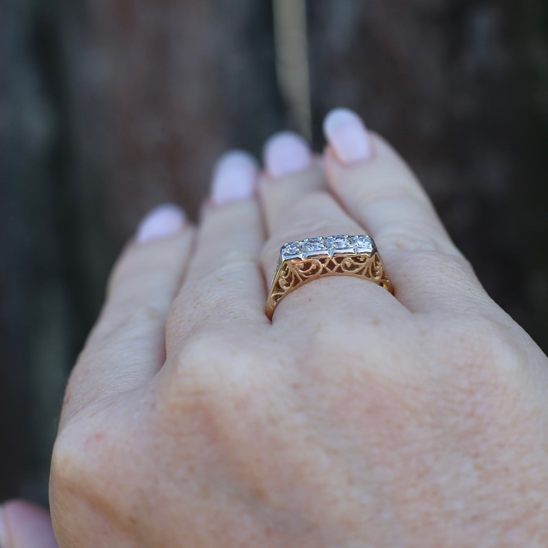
distance camera the white gold setting near (x=329, y=247)
The depth is 5.2 inches.
How far is the gold ring near (x=325, y=264) from me, looking through this camera?
It's roughly 5.2 inches from the lens.
Would you say the spot at (x=507, y=369) lies more than 9.4 inches from where the camera is?
no
Distance of the spot at (x=172, y=418) from the lens?
Around 4.6 inches.
